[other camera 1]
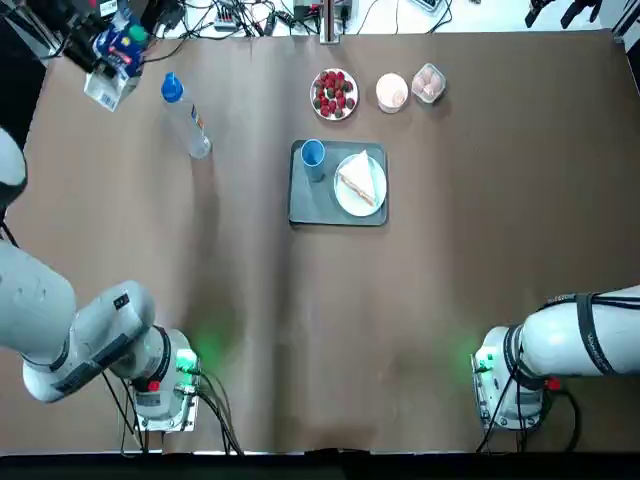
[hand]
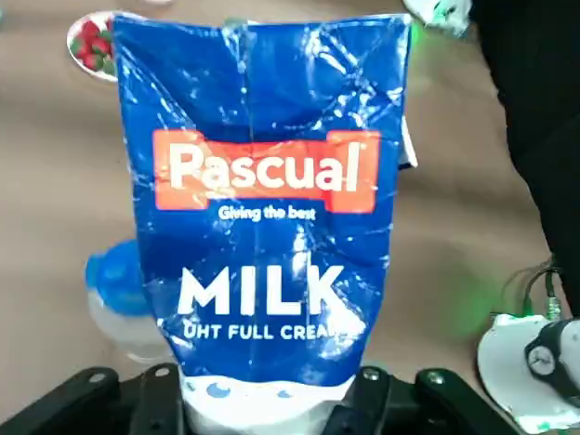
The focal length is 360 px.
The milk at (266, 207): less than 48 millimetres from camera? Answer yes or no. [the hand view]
No.
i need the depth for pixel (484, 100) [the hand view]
About 982 millimetres.
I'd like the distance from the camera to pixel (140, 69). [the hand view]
About 72 millimetres.
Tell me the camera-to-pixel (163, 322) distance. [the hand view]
About 81 millimetres.
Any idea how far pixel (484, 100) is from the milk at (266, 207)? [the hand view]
About 1099 millimetres.
